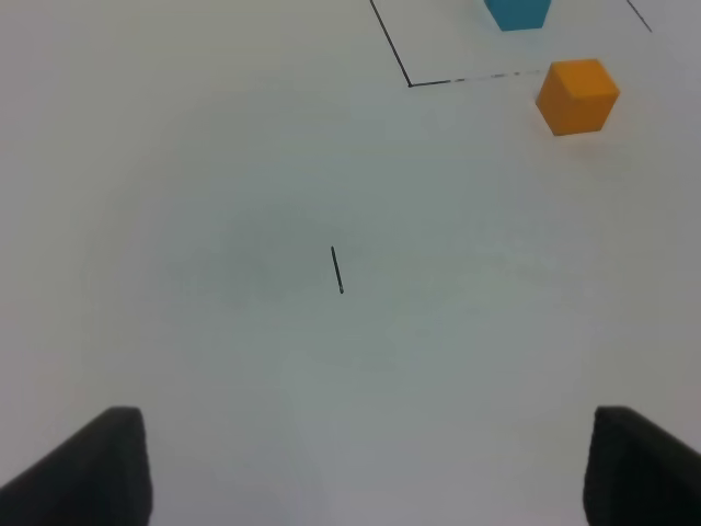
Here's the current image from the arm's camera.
**Which one is closer to the lens, the surface at 561,446 or the surface at 594,148, in this image?**
the surface at 561,446

**What's the camera depth reading for the table near 218,329?**
40.4 cm

**closer to camera: the surface at 108,72 or the surface at 461,367?**
the surface at 461,367

**Based on this photo, what's the distance between the surface at 108,72 and the table near 218,329?**
25.2 cm

**More than 50 cm between the camera and the surface at 42,453?**
no

**From where this photo was taken, how far away is the surface at 441,373?**
39.7 cm

**distance from camera to the surface at 413,413?**
38.1 cm

